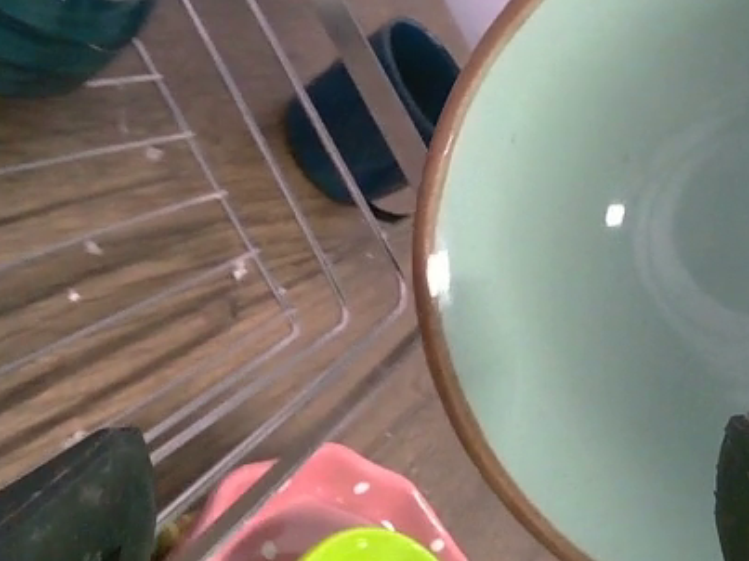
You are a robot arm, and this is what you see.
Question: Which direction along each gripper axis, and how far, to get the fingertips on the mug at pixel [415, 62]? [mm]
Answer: 10 to the left; 39 down; 376 forward

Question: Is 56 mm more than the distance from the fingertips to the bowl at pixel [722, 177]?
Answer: no

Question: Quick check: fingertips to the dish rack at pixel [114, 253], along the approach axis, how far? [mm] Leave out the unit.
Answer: 185

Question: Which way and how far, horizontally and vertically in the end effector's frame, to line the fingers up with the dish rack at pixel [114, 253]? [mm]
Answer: 128 to the left; 70 down

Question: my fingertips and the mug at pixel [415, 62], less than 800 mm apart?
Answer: yes

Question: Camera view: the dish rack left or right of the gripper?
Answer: left

